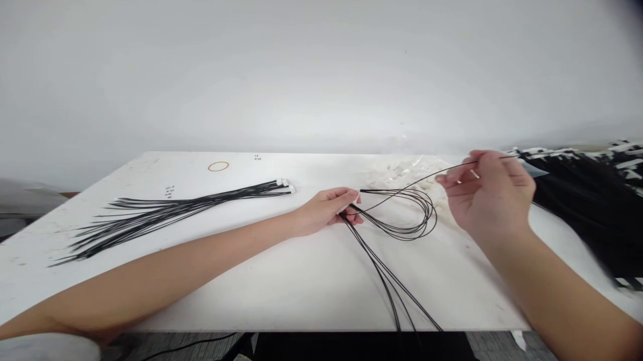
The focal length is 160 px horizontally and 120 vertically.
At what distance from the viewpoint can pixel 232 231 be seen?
200 mm

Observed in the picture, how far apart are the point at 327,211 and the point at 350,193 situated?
0.167 feet

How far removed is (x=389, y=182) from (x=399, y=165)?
3.22 inches

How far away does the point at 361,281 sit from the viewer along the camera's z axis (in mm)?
204

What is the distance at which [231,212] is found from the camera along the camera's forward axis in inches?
10.92

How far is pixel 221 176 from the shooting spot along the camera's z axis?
352mm

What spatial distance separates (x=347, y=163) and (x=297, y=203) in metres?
0.174

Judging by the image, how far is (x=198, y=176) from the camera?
348mm

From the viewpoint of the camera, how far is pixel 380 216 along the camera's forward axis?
28.3 centimetres

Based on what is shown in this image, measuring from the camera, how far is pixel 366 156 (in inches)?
15.94

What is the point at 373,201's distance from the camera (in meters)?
0.303

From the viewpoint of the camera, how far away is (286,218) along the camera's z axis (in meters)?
0.214

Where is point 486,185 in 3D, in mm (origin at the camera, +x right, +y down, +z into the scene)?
(163, 9, 162)

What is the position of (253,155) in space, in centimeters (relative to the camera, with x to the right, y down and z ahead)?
(-19.3, -8.0, 40.8)

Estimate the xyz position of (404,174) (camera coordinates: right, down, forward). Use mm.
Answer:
(173, -12, 356)
